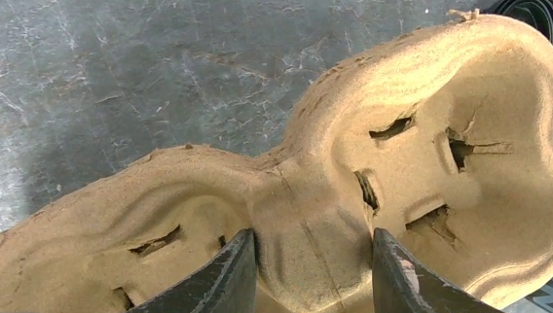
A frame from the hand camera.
Query: Quick one: depth of the spot at (202, 190)? A rough figure will do.
Result: 140 millimetres
Query: Quick one: depth of the spot at (188, 113)? A rough figure will do.
Result: 220 millimetres
Query: Quick one: depth of the spot at (240, 280)? A rough figure will do.
Result: 112 millimetres
Query: Quick one: depth of the spot at (197, 234)? A rough figure will do.
Result: 161 millimetres
Query: Quick one: depth of the spot at (262, 268)? A rough figure will do.
Result: 142 millimetres
Query: Quick one: depth of the spot at (456, 307)? A rough figure will do.
Result: 76 millimetres
Query: Report the depth value at the spot at (194, 107). A rough figure will do.
Result: 221 millimetres
